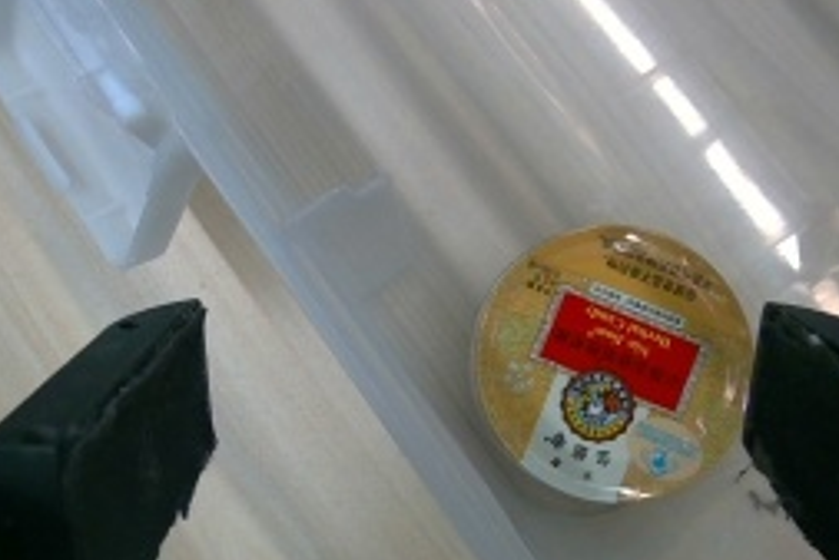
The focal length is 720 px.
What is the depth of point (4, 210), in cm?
21.8
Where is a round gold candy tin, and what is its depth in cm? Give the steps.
Pixel: (615, 362)
Edge pixels: (613, 226), (613, 502)
Span in pixels = 502 - 226 = 276 px
Physical span ≈ 6.9 cm
Depth = focal length × physical span / span in pixels = 720 × 6.9 / 276 = 18.0 cm
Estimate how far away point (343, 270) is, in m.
0.212
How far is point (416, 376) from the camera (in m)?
0.208
